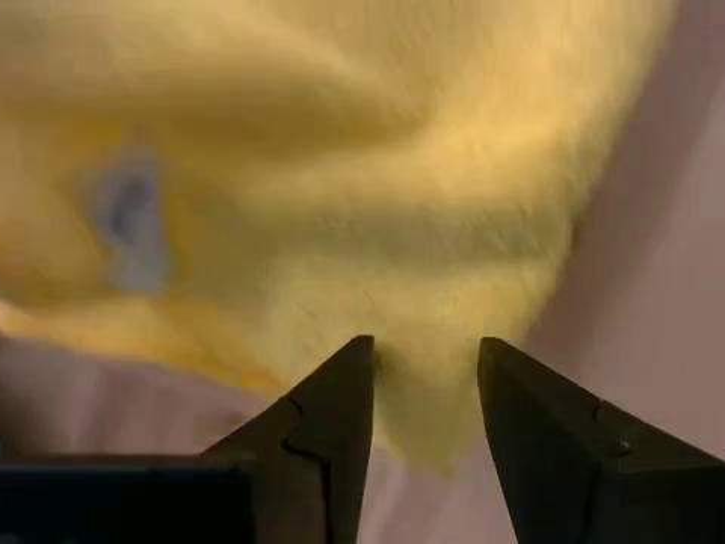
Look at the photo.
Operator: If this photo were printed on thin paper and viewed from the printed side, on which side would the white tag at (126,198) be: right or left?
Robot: left
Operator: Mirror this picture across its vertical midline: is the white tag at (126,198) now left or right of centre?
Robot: right
